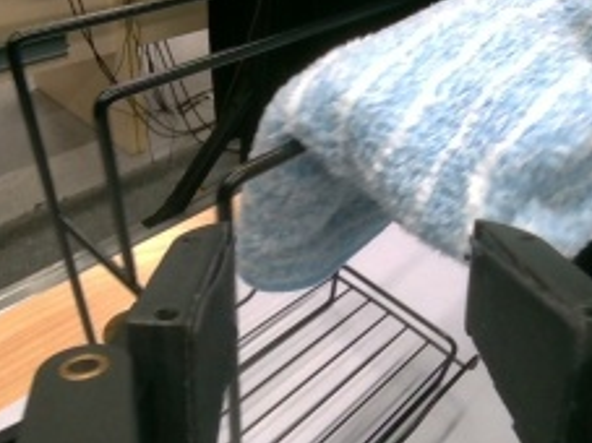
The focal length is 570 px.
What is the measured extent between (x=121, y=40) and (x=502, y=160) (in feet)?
4.96

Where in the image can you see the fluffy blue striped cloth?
(468, 128)

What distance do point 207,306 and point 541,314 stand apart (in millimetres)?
46

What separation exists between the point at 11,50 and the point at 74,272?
100mm

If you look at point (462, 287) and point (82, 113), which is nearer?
point (462, 287)

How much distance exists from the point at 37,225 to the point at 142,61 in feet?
1.75

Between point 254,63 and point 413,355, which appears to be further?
point 254,63

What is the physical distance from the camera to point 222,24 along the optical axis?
1411 mm

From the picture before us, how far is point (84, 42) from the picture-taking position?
142.9cm

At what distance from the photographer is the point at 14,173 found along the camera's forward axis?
159.3 cm

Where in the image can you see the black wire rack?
[131,89]

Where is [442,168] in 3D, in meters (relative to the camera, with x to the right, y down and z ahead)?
(0.038, -0.014, 0.150)

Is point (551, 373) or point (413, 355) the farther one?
point (413, 355)

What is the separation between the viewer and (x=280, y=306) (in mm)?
452

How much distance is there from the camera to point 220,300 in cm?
8.8

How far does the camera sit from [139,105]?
5.335ft

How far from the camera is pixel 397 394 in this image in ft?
1.30

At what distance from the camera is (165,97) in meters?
1.83

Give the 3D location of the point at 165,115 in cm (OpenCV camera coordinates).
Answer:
(-43.0, -34.8, 187.7)
